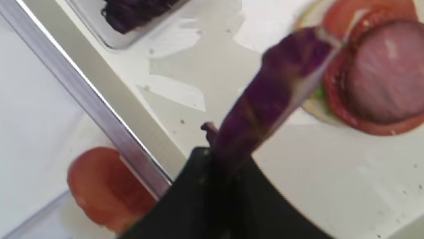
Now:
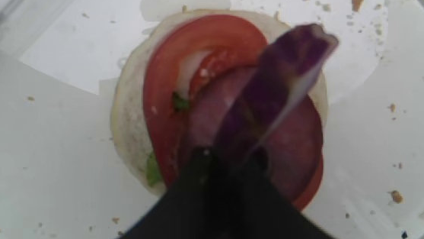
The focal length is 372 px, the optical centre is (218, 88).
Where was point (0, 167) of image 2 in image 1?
[196, 76]
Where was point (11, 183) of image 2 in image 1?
[201, 89]
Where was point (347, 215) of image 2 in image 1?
out of view
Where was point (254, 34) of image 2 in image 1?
out of view
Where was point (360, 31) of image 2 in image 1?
out of view
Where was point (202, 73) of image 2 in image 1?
[364, 22]
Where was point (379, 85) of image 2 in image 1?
out of view
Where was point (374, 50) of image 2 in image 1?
out of view
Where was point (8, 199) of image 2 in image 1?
[196, 100]
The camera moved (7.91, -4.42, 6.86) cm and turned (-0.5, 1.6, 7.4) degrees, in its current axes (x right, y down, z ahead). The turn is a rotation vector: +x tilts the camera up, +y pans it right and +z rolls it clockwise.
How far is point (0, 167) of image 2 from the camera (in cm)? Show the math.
In image 1: (196, 76)
Lens distortion: small
Corrected for the turn = (196, 76) rotated by (0.5, -1.6, -7.4) degrees = (184, 76)
Disparity in x = 184 − 0 = 184 px
Pixels from centre = 184 − 218 = -34 px
Depth = (focal length × move right − pixels from centre × move ahead) ÷ disparity = (372 × 7.91 − (-34) × 6.86) ÷ 184 = (2942.52 − (-233.24)) ÷ 184 = 3175.76 ÷ 184 = 17.3 cm
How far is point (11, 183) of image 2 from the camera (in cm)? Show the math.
In image 1: (201, 89)
Lens distortion: small
Corrected for the turn = (201, 89) rotated by (0.5, -1.6, -7.4) degrees = (191, 89)
Disparity in x = 191 − 11 = 180 px
Pixels from centre = 191 − 218 = -27 px
Depth = (focal length × move right − pixels from centre × move ahead) ÷ disparity = (372 × 7.91 − (-27) × 6.86) ÷ 180 = (2942.52 − (-185.22)) ÷ 180 = 3127.74 ÷ 180 = 17.4 cm
